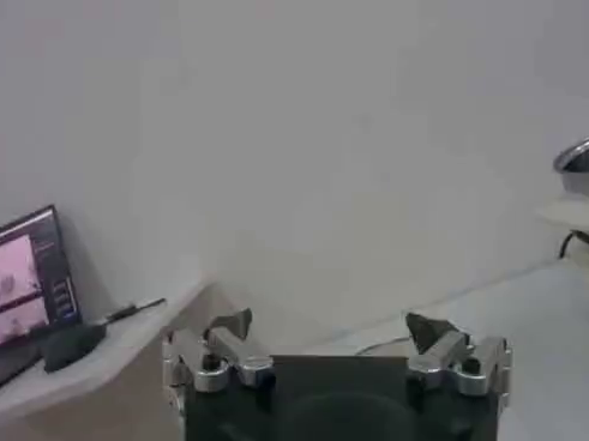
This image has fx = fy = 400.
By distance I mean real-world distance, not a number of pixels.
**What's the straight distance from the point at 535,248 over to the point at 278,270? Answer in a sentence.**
They're about 459 mm apart.

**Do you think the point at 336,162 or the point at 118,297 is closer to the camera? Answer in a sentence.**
The point at 336,162 is in front.

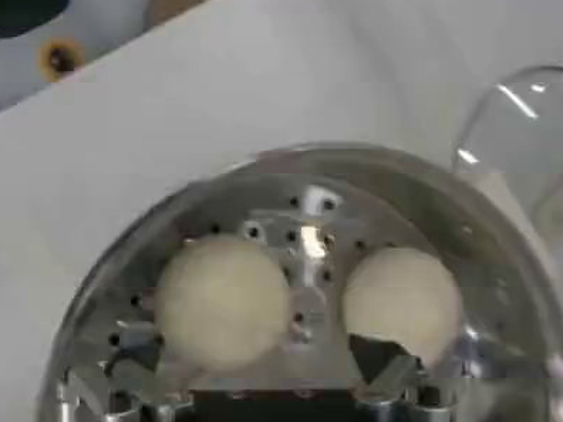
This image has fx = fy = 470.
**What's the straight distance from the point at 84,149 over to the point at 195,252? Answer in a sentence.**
They're about 210 mm apart.

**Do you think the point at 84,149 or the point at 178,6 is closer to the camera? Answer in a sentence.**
The point at 84,149 is in front.

